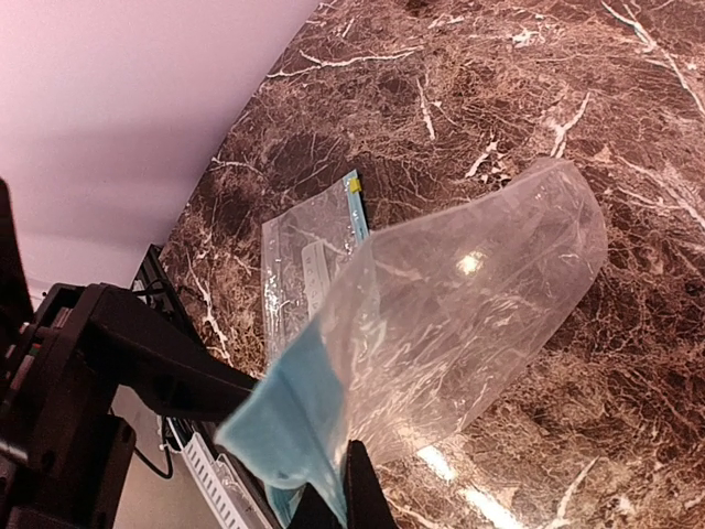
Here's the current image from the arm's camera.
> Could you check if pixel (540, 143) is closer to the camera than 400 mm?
Yes
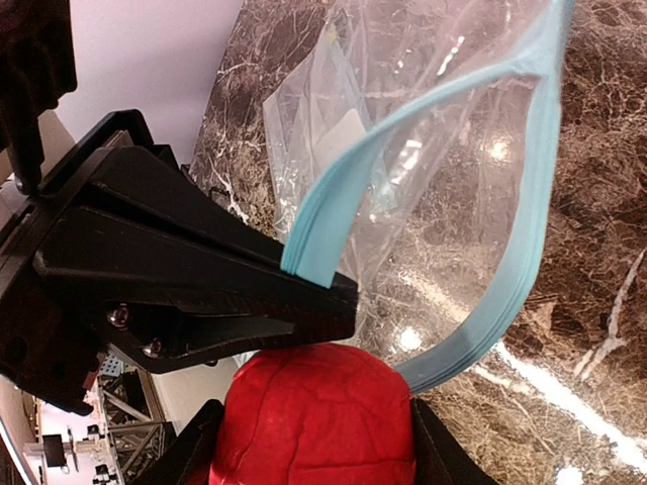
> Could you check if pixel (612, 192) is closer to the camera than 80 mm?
No
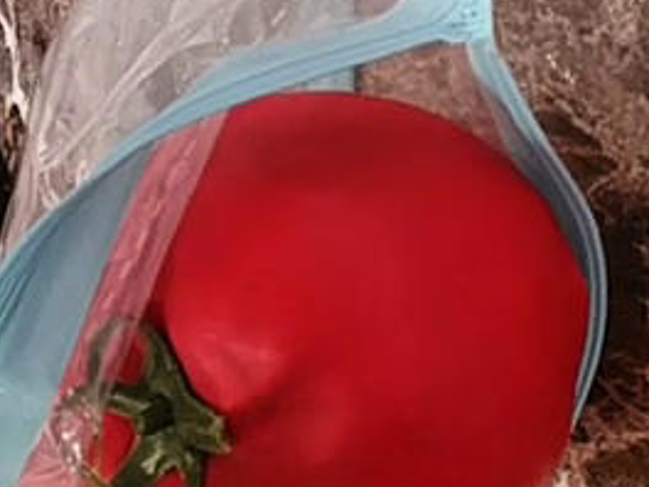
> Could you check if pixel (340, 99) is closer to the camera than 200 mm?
Yes
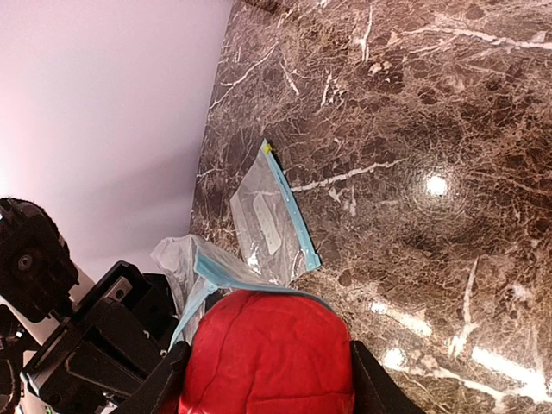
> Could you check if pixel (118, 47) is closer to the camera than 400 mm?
No
